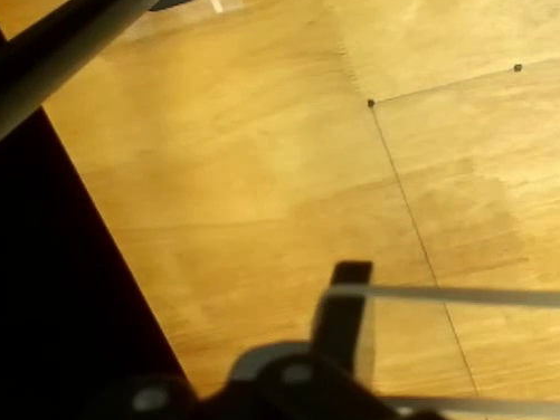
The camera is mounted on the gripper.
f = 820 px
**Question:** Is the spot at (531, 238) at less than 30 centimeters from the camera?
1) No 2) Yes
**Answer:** 1)

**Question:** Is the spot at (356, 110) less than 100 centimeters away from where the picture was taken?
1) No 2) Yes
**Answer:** 2)

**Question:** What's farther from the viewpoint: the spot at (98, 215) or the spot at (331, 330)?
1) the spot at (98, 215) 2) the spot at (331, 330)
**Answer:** 1)

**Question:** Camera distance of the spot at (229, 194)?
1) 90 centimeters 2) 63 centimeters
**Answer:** 2)

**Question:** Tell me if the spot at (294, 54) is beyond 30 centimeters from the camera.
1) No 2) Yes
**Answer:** 2)

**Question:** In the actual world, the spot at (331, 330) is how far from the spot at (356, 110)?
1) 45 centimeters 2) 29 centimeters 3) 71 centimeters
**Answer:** 1)

